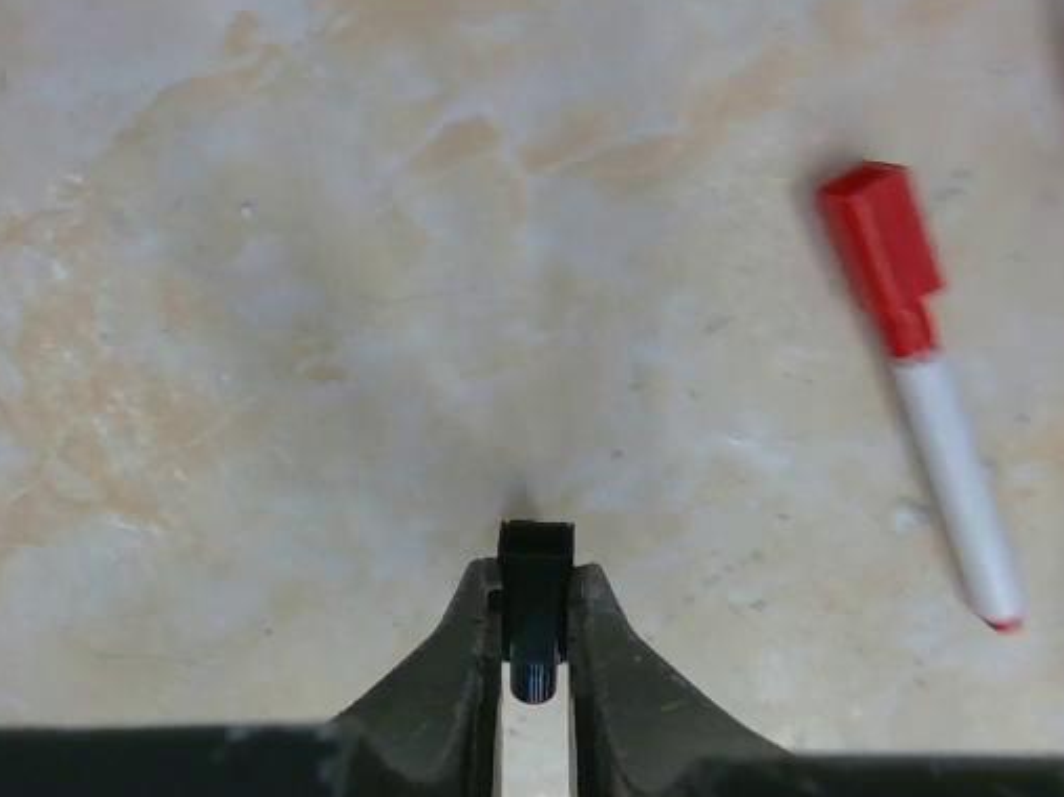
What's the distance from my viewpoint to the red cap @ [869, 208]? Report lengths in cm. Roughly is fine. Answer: 13 centimeters
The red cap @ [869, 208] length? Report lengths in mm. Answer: 34 millimeters
